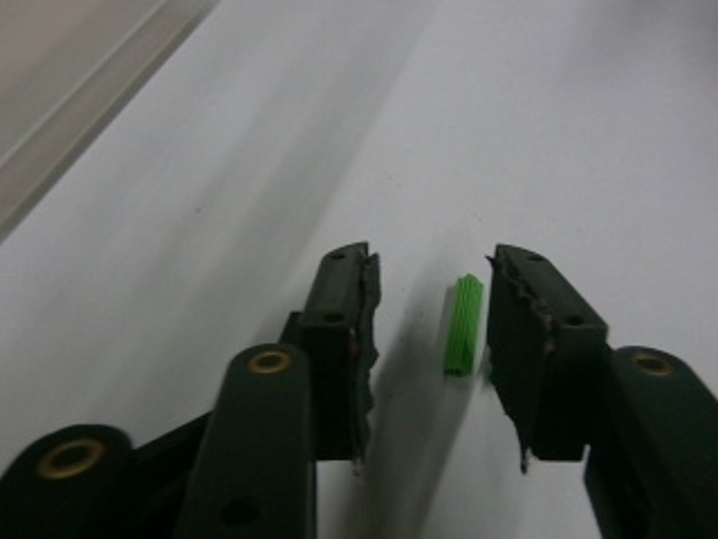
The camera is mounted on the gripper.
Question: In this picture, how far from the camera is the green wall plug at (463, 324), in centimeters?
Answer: around 11.8 cm

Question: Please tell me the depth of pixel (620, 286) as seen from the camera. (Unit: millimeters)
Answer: around 130 mm

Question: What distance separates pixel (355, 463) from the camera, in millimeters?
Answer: around 101 mm

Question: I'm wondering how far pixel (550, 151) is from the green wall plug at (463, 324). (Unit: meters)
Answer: around 0.068 m

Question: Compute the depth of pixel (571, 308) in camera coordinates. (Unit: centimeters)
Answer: around 7.3 cm

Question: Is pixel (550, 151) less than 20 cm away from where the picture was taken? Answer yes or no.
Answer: yes

